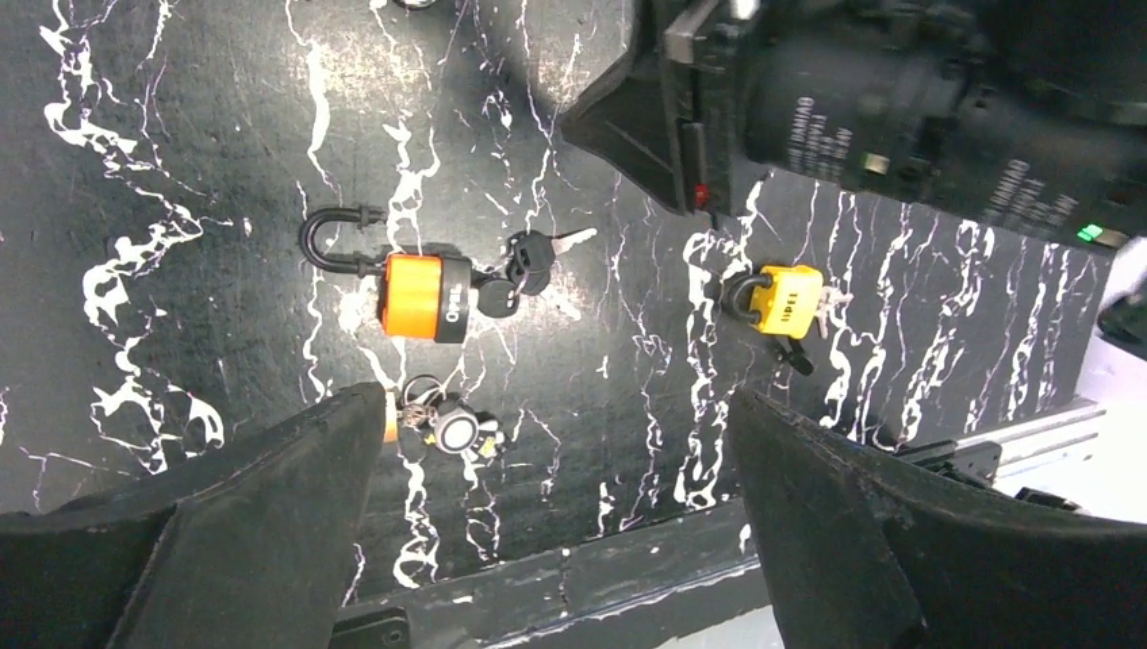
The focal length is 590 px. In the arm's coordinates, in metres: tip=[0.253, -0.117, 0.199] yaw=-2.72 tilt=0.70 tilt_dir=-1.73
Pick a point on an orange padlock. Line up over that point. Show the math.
Orange padlock: pixel (424, 310)
Where the gripper would land: (418, 274)
Gap right in the picture ≈ 0.001 m
Gap up in the picture ≈ -0.019 m
Picture right, in the arm's axes = (cos(yaw), sin(yaw)) = (cos(-2.72), sin(-2.72)) = (-0.912, -0.409)
Picture up, in the arm's axes = (-sin(yaw), cos(yaw)) = (0.409, -0.912)
Move = gap right × picture right + gap up × picture up = 0.001 × (-0.912, -0.409) + (-0.019) × (0.409, -0.912) = (-0.009, 0.017) m
New position = tip + move = (0.253, -0.117) + (-0.009, 0.017) = (0.244, -0.100) m
Length of the move = √((-0.009)² + 0.017²) = 0.019 m
Lined up before the move (within 0.02 m)? 0.019 < 0.02, so yes
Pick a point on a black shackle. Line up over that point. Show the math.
Black shackle: pixel (356, 264)
Where the gripper would land: (418, 274)
Gap right in the picture ≈ -0.028 m
Gap up in the picture ≈ 0.004 m
Picture right, in the arm's axes = (cos(yaw), sin(yaw)) = (cos(-2.72), sin(-2.72)) = (-0.912, -0.409)
Picture up, in the arm's axes = (-sin(yaw), cos(yaw)) = (0.409, -0.912)
Move = gap right × picture right + gap up × picture up = -0.028 × (-0.912, -0.409) + 0.004 × (0.409, -0.912) = (0.027, 0.008) m
New position = tip + move = (0.253, -0.117) + (0.027, 0.008) = (0.280, -0.109) m
Length of the move = √(0.027² + 0.008²) = 0.028 m
Lined up before the move (within 0.02 m)? 0.028 ≥ 0.02, so no
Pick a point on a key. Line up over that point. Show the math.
Key: pixel (499, 300)
Where the gripper would land: (418, 274)
Gap right in the picture ≈ 0.044 m
Gap up in the picture ≈ -0.020 m
Picture right, in the arm's axes = (cos(yaw), sin(yaw)) = (cos(-2.72), sin(-2.72)) = (-0.912, -0.409)
Picture up, in the arm's axes = (-sin(yaw), cos(yaw)) = (0.409, -0.912)
Move = gap right × picture right + gap up × picture up = 0.044 × (-0.912, -0.409) + (-0.020) × (0.409, -0.912) = (-0.048, 0.000) m
New position = tip + move = (0.253, -0.117) + (-0.048, 0.000) = (0.205, -0.117) m
Length of the move = √((-0.048)² + 0.000²) = 0.048 m
Lined up before the move (within 0.02 m)? 0.048 ≥ 0.02, so no
